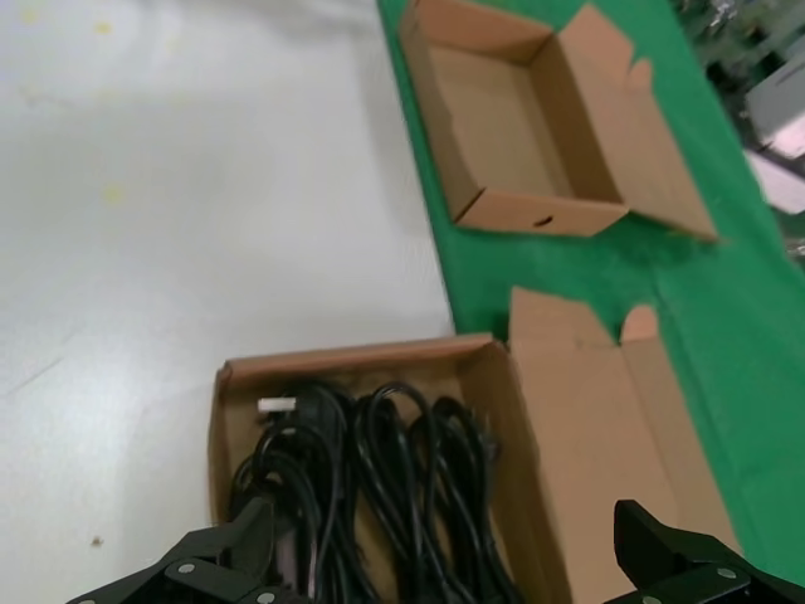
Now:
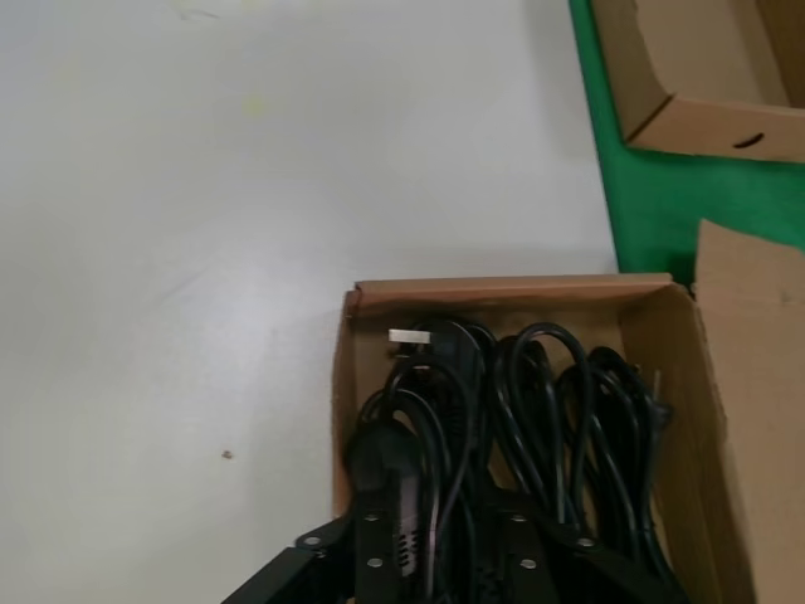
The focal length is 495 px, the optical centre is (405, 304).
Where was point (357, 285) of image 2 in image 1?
[227, 362]
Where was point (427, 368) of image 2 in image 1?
[294, 431]
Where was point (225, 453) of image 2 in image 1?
[95, 540]
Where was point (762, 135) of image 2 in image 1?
[552, 217]
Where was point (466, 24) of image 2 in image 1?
[315, 120]
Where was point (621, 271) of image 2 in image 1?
[457, 329]
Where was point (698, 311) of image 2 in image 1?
[513, 362]
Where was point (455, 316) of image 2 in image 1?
[318, 381]
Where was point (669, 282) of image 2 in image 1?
[491, 339]
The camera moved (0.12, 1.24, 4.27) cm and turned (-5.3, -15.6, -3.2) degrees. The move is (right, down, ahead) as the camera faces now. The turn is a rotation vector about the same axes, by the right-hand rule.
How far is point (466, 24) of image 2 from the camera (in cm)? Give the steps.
Match in image 1: (315, 120)
Lens distortion: small
With the camera's turn undone = (315, 120) rotated by (5.3, 15.6, 3.2) degrees = (462, 67)
Parallax in y = 67 - 24 = 43 px
Pixels from centre = 67 - 304 = -237 px
Depth = (focal length × move down - pixels from centre × move ahead) / parallax = (495 × 1.24 - (-237) × 4.27) / 43 = (613.8 - (-1011.99)) / 43 = 1625.79 / 43 = 37.8 cm
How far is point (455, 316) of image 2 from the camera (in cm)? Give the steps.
Match in image 1: (318, 381)
Lens distortion: small
With the camera's turn undone = (318, 381) rotated by (5.3, 15.6, 3.2) degrees = (451, 333)
Parallax in y = 333 - 316 = 17 px
Pixels from centre = 333 - 304 = 29 px
Depth = (focal length × move down - pixels from centre × move ahead) / parallax = (495 × 1.24 - 29 × 4.27) / 17 = (613.8 - 123.83) / 17 = 489.97 / 17 = 28.8 cm
